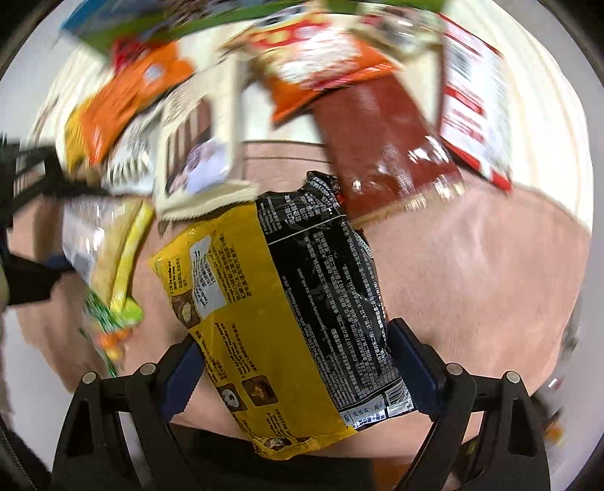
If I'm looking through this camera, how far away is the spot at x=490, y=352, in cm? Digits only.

10.2

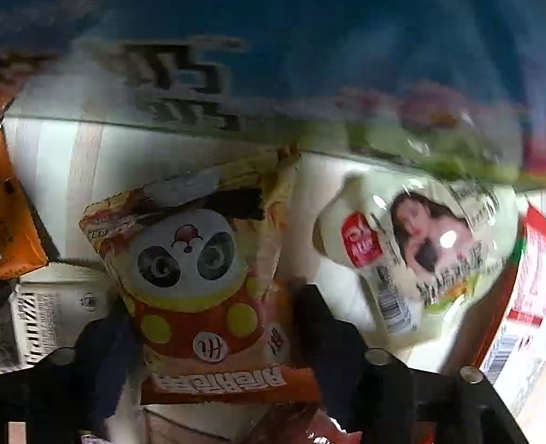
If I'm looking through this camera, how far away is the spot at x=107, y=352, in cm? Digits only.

7.8

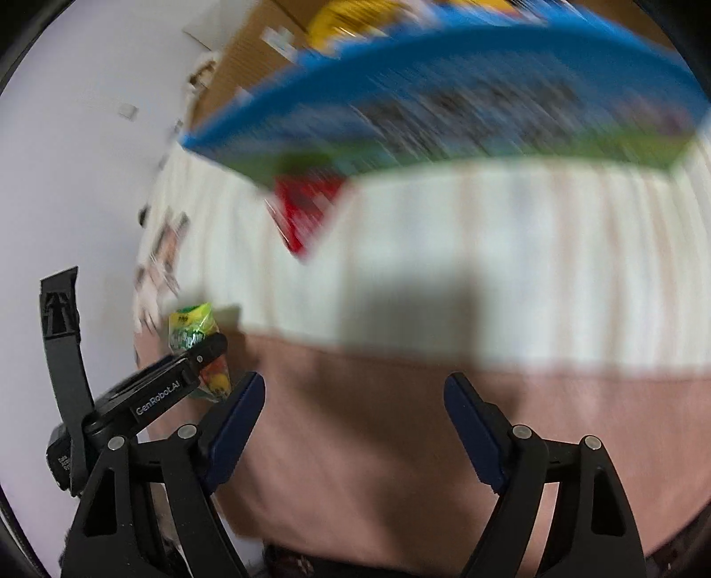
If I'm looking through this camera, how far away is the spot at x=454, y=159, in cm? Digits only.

16.9

